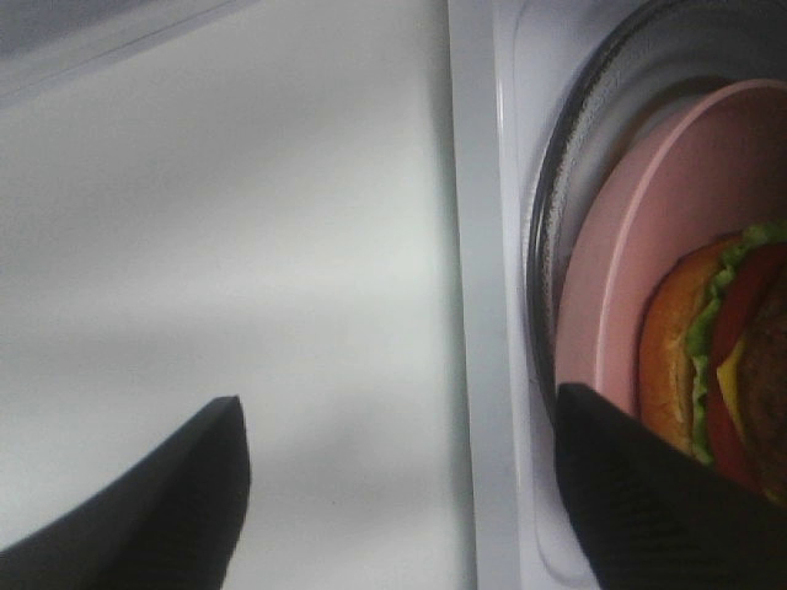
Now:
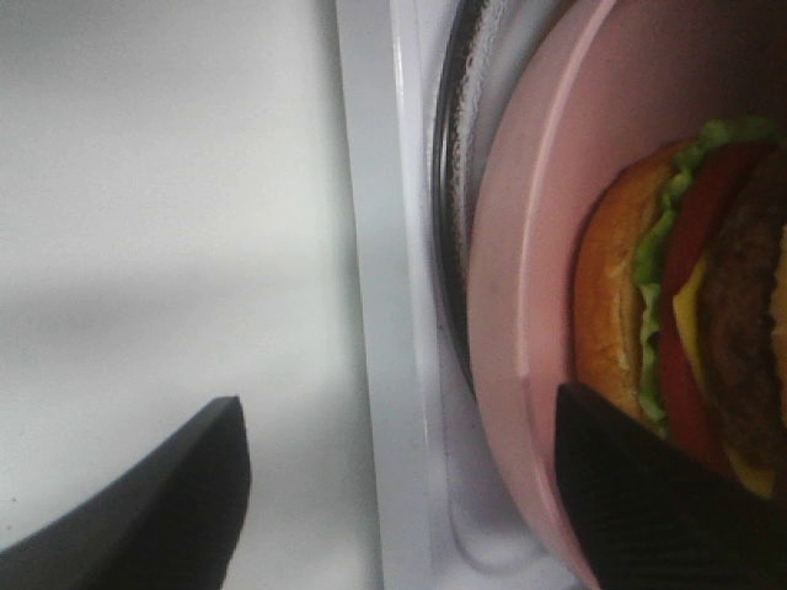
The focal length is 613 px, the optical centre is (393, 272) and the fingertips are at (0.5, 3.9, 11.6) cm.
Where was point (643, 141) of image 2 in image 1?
[700, 233]
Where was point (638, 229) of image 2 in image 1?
[691, 312]
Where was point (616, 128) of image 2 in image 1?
[677, 225]
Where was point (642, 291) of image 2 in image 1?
[693, 361]
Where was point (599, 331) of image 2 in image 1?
[659, 390]
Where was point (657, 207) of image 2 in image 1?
[706, 295]
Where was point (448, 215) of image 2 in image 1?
[539, 296]
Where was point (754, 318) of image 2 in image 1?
[781, 389]
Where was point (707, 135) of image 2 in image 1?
[749, 237]
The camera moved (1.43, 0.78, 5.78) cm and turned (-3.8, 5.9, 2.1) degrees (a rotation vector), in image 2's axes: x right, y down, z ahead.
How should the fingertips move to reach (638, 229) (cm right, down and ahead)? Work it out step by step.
Same point in image 1: (691, 312)
Lens distortion: small
Without the rotation = (691, 312) rotated by (3.8, -5.9, -2.1) degrees = (617, 261)
Disparity in y = 261 - 229 = 32 px
Pixels from centre = 261 - 272 = -11 px
Depth = (focal length * move down - pixels from centre * move ahead) / disparity = (613 * 0.78 - (-11) * 5.78) / 32 = (478.14 - (-63.58)) / 32 = 541.72 / 32 = 16.9 cm
Right of the camera = (x - centre x) * depth / focal length = (638 - 393) * 16.9 / 613 = 6.8 cm
Down from the camera = (y - centre y) * depth / focal length = (229 - 272) * 16.9 / 613 = -1.2 cm
Offset = (right, down, depth) - fingertips = (6.8, -1.2, 16.9) - (0.5, 3.9, 11.6) = (6.3, -5.1, 5.3) cm
Between the fingers? no
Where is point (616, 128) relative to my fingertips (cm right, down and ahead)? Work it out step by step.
Same point in image 1: (677, 225)
Lens distortion: small
Without the rotation = (677, 225) rotated by (3.8, -5.9, -2.1) degrees = (603, 178)
Disparity in y = 178 - 128 = 50 px
Pixels from centre = 178 - 272 = -94 px
Depth = (focal length * move down - pixels from centre * move ahead) / disparity = (613 * 0.78 - (-94) * 5.78) / 50 = (478.14 - (-543.32)) / 50 = 1021.46 / 50 = 20.4 cm
Right of the camera = (x - centre x) * depth / focal length = (616 - 393) * 20.4 / 613 = 7.4 cm
Down from the camera = (y - centre y) * depth / focal length = (128 - 272) * 20.4 / 613 = -4.8 cm
Offset = (right, down, depth) - fingertips = (7.4, -4.8, 20.4) - (0.5, 3.9, 11.6) = (6.9, -8.7, 8.8) cm
Between the fingers? no
